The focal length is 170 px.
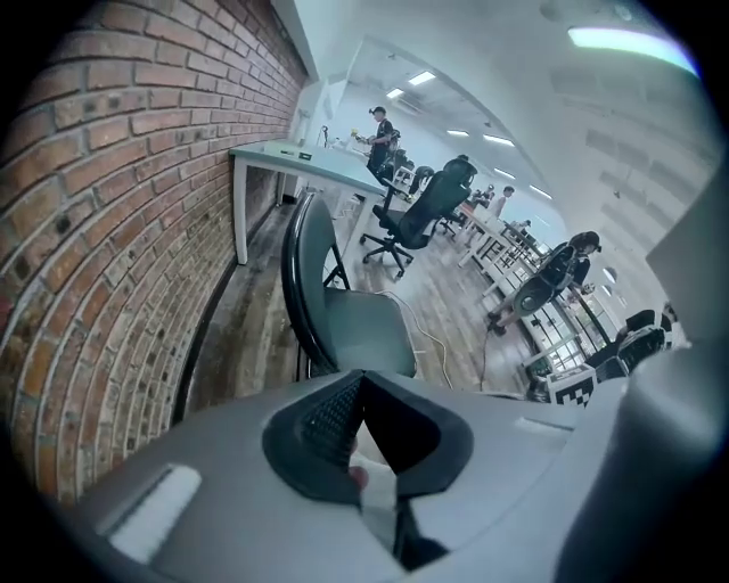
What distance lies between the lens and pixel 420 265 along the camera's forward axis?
80.82 inches

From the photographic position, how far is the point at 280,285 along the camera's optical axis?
43.02 inches

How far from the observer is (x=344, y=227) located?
200.7cm

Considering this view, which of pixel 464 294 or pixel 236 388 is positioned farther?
pixel 464 294

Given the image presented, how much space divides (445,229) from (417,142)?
109.04 inches

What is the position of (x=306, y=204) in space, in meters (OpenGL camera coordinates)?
(-0.110, 0.157, -0.303)

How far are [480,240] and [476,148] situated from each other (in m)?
3.611

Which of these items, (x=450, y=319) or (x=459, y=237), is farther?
(x=459, y=237)

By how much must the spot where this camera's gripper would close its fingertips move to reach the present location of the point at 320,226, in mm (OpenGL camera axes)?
(-100, 182, -238)

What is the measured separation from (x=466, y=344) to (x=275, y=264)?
68.96 inches

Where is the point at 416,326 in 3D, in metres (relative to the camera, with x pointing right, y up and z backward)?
(0.417, -0.321, -1.317)

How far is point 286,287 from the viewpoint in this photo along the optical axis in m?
0.198

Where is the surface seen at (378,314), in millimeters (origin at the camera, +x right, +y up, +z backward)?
(61, -119, -697)

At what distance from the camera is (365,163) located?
8.262 ft

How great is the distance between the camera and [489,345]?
4.898 ft

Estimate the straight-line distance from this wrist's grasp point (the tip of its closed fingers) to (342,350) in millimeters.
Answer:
464

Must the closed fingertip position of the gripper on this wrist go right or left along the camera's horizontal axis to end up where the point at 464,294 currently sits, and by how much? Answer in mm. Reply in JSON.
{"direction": "right", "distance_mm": 1268}

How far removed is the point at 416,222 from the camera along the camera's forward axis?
1323 mm

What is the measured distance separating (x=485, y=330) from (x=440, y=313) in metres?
0.682

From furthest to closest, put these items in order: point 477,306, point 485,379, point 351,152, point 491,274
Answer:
1. point 491,274
2. point 351,152
3. point 477,306
4. point 485,379

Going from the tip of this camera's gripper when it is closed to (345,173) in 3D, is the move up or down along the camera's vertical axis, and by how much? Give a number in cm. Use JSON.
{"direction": "up", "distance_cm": 62.5}

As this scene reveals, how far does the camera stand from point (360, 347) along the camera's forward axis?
568 millimetres

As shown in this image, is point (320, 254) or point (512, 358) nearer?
point (320, 254)

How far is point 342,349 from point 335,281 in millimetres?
816

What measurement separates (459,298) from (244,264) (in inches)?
85.11

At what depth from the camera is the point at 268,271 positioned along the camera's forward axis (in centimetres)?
112.4

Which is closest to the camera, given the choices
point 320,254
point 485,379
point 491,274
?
point 320,254
